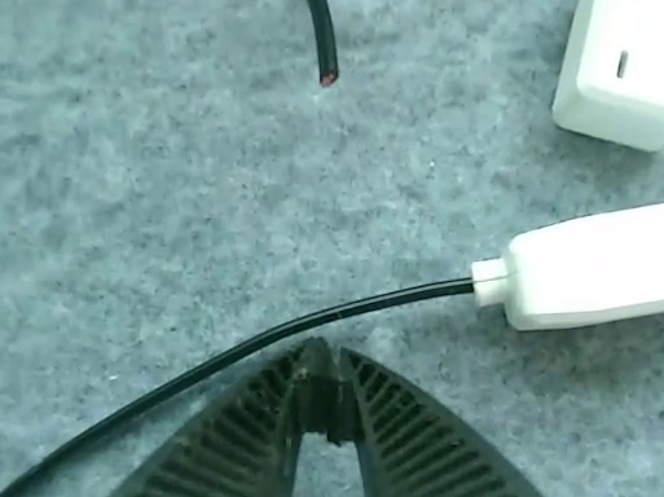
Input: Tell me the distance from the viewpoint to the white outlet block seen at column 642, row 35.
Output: 0.126 m.
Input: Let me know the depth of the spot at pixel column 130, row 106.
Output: 0.156 m.
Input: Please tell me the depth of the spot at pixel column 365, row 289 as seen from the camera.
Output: 0.142 m.
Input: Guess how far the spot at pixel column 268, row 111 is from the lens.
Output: 0.152 m.
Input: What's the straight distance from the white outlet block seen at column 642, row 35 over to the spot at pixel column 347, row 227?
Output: 0.081 m.
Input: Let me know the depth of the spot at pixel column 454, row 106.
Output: 0.148 m.
